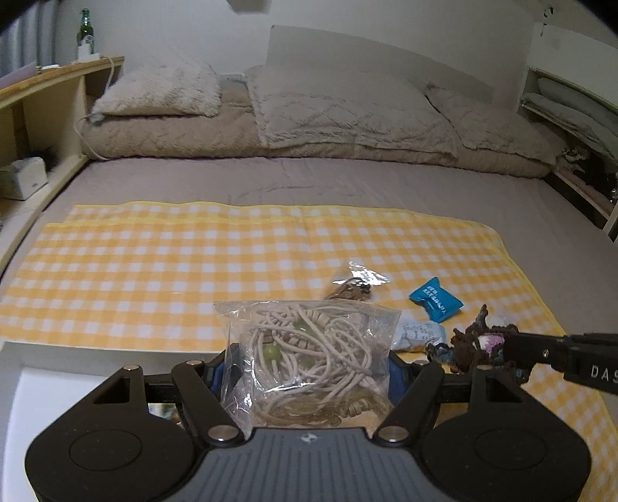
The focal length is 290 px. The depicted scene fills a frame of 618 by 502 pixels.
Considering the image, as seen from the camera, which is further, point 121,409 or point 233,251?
point 233,251

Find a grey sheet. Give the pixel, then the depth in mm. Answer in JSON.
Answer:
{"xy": [386, 185], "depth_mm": 695}

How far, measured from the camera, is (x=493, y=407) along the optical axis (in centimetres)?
6.2

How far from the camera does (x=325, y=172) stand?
2.312 ft

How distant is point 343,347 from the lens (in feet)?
0.429

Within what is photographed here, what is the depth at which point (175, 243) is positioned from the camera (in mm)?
432

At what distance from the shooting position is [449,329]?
0.382 m

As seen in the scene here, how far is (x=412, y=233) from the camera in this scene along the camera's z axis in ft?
1.783

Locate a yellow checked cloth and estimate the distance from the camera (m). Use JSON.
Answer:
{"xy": [192, 263], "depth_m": 0.411}

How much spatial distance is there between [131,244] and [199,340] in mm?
226

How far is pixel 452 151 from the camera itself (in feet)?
2.821

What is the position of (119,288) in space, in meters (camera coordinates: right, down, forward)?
(-0.270, 0.009, 0.344)

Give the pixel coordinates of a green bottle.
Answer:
(86,33)

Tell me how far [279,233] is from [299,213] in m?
0.079

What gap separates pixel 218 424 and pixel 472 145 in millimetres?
1180

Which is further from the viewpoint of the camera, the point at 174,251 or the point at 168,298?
the point at 174,251

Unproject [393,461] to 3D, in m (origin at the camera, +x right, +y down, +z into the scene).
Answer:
(0.017, 0.037, 0.050)

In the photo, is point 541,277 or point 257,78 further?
point 257,78

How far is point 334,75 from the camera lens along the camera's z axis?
32.12 inches

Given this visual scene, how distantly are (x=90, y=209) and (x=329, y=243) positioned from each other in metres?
0.487
